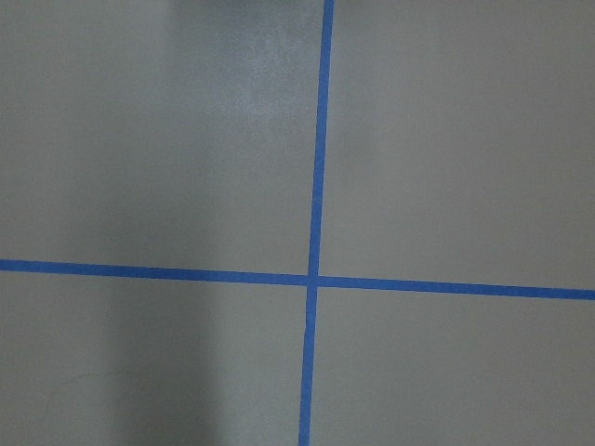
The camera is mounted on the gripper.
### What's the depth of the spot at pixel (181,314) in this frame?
approximately 15.5 in

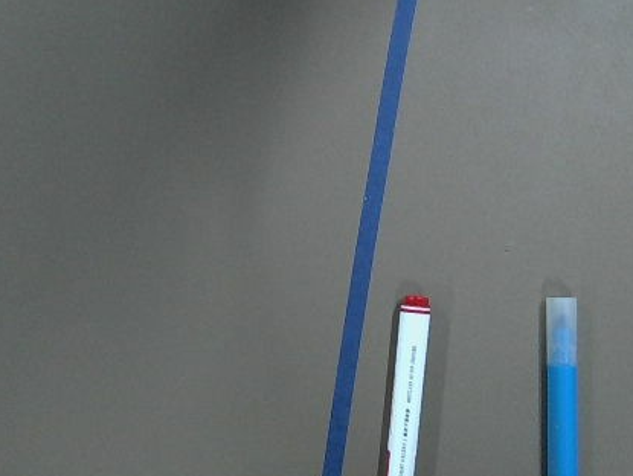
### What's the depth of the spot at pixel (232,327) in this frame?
approximately 14.6 in

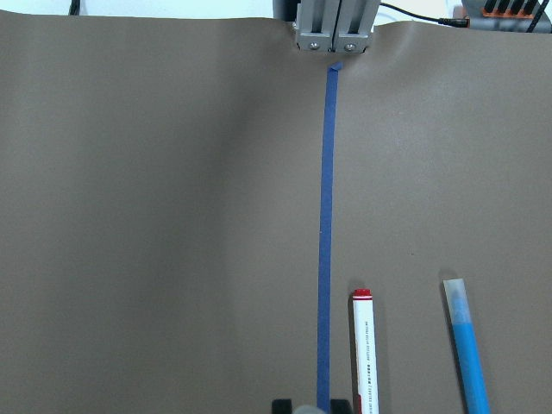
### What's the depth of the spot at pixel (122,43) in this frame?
approximately 14.8 in

